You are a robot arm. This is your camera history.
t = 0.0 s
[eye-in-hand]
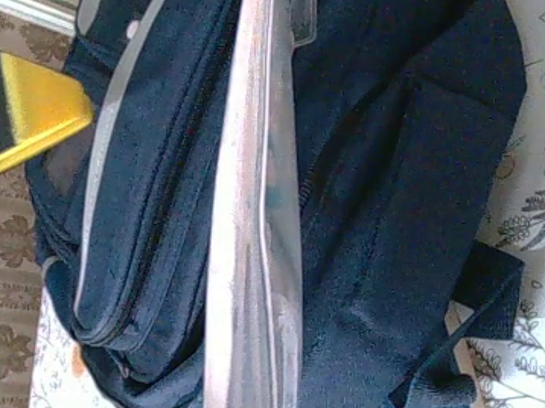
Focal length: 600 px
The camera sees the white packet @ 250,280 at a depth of 7.6 cm.
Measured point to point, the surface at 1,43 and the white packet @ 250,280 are 81.4 cm apart.
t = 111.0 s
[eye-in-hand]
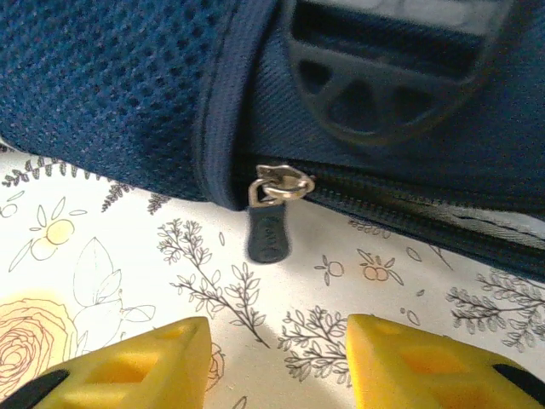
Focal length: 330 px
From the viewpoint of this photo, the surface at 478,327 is 11.2 cm away.
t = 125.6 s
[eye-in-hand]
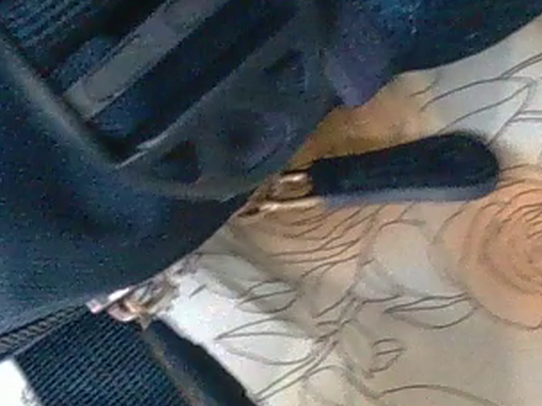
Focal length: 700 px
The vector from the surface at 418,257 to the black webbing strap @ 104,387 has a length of 6.0 cm.
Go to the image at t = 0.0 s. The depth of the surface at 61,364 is 58.5 cm.
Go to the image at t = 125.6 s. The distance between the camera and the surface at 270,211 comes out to 12.6 cm.
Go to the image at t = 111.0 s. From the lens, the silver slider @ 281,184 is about 8.3 cm away.
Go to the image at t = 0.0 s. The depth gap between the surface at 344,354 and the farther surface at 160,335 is 6.3 cm.
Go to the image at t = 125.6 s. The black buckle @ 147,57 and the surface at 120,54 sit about 0.3 cm from each other.
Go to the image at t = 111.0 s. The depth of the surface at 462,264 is 12.3 cm.
